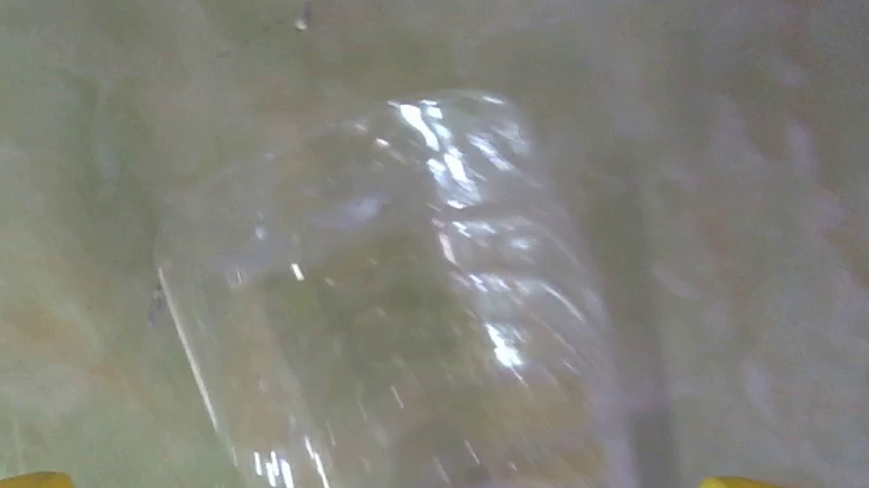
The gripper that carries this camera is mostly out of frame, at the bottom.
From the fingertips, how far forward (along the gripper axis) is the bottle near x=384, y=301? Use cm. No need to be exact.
5 centimeters.
